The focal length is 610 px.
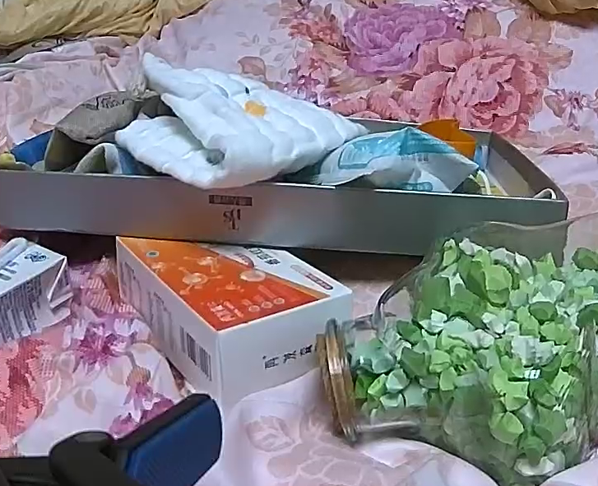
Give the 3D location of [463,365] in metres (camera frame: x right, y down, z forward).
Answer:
(0.065, 0.049, 0.236)

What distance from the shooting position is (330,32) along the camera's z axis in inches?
27.01

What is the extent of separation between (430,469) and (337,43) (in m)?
0.55

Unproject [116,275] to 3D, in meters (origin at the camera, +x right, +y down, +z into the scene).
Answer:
(-0.108, 0.019, 0.348)

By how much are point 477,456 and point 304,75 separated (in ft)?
1.66

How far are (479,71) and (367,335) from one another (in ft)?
1.46

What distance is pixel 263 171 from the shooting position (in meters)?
0.30

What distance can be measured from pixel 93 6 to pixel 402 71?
42.0cm

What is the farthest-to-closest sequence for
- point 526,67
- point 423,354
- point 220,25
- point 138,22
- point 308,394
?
point 138,22 → point 220,25 → point 526,67 → point 308,394 → point 423,354

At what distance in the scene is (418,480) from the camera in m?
0.22

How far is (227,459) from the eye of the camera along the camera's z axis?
24.1cm

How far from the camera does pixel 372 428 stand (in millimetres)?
250

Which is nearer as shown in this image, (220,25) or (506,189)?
(506,189)

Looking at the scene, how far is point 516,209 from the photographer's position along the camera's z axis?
0.30 meters

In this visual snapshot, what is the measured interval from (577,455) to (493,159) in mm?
343

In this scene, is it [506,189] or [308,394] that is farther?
[506,189]

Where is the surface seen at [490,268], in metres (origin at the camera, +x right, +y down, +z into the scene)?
(0.088, 0.012, 0.273)

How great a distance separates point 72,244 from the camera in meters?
0.37

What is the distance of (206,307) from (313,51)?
1.516 ft

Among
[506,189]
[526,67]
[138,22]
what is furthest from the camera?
[138,22]

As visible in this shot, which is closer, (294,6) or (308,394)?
(308,394)

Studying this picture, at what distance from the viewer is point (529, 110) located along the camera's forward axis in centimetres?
59.2

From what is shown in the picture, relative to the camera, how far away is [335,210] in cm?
31.7
